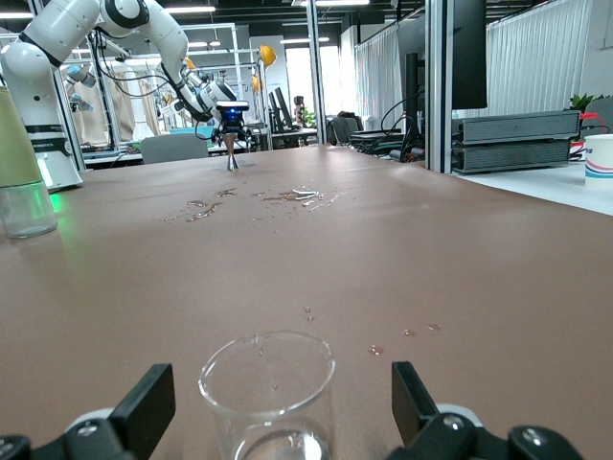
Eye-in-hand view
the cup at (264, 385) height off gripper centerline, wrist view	down 35 millimetres
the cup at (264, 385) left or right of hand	left
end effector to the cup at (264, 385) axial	47 millimetres
